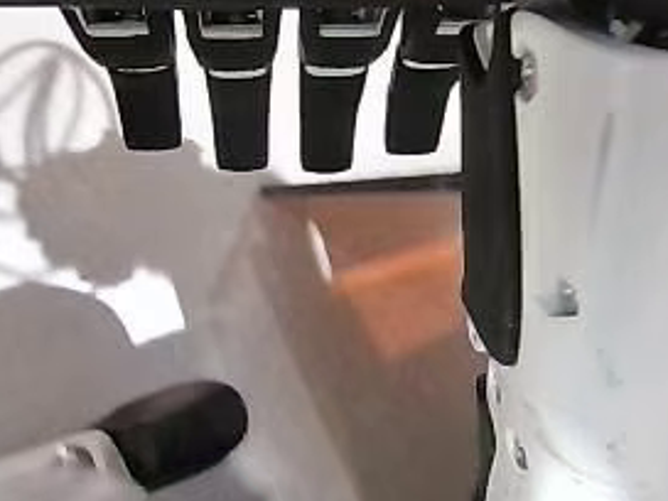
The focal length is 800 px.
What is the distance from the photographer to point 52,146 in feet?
1.844

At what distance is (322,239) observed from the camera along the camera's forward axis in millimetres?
616

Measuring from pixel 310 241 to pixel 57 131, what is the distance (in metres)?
0.204

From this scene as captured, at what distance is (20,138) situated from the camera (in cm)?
55.6

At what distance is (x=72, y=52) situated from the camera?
57.2 cm

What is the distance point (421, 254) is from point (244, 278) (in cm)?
14.4

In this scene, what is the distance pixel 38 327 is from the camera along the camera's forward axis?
0.549 meters

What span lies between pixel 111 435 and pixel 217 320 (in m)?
0.109

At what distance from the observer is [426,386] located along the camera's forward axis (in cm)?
63.2

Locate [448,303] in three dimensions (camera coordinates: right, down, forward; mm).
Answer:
(89, 41, 639)

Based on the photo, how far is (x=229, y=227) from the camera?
0.595 meters

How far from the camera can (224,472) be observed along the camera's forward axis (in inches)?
22.87

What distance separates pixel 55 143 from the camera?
563mm

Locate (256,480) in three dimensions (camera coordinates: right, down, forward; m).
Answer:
(-0.058, 0.167, 0.587)

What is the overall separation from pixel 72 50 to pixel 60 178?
3.78 inches

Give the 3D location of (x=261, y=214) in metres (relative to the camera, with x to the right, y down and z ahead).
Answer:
(-0.056, -0.028, 0.603)
